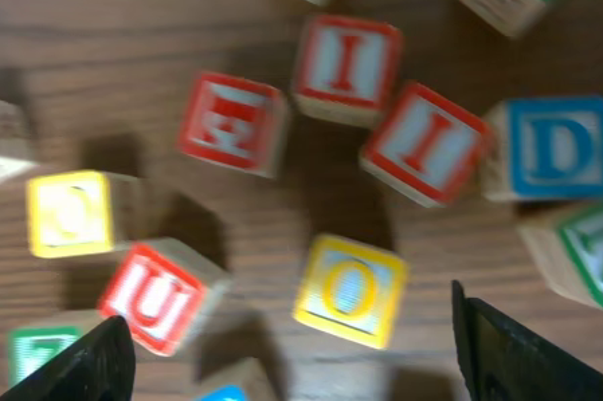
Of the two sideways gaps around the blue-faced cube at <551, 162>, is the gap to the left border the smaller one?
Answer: no
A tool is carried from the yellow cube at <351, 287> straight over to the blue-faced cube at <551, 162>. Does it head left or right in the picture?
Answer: right
